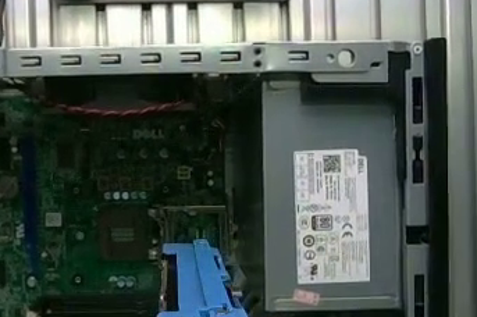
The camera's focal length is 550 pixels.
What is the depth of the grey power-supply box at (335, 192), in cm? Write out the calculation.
Physical span: about 13.3 cm
Edges: (332, 309), (338, 81)
Span in the image = sqrt((338 - 332)^2 + (309 - 81)^2) = 228 px
Depth = focal length * physical span / span in the image = 550 * 13.3 / 228 = 32.1 cm
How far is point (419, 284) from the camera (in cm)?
31.1
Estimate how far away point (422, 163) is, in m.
0.309
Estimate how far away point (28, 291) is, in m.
0.463
